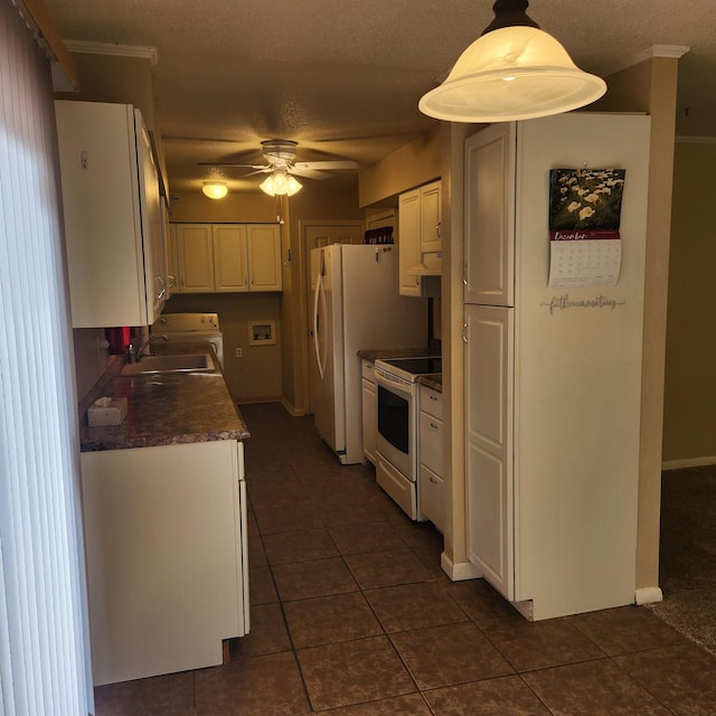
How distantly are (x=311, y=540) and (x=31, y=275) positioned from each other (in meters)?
2.42

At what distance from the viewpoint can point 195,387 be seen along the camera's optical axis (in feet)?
11.0

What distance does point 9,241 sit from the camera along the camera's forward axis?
4.58 feet

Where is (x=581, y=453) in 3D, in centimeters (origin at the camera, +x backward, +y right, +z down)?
(-269, 92, 39)

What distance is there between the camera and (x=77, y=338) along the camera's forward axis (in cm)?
281

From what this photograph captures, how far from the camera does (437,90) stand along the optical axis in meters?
1.36

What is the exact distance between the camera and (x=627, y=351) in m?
2.68

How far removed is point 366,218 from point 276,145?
241 cm

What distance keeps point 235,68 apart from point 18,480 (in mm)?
2101

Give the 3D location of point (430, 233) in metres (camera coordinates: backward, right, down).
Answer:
(-4.11, 0.45, -0.78)

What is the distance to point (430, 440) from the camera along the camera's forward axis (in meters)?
3.56

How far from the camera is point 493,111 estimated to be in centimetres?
157

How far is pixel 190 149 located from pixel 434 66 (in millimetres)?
2317

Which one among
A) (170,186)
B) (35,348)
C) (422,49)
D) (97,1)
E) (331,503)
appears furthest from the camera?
(170,186)

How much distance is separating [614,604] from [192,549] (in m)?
1.79

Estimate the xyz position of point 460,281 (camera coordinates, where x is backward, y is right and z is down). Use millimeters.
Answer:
(-2926, 458, -343)

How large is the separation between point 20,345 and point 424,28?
5.95 ft

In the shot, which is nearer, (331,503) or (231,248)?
(331,503)

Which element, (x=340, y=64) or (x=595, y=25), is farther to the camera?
(x=340, y=64)

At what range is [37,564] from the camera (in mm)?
1521

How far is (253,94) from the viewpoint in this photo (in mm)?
3270

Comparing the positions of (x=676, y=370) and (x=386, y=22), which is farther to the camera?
(x=676, y=370)

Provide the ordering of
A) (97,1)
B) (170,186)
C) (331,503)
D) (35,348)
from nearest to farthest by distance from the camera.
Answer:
(35,348) → (97,1) → (331,503) → (170,186)
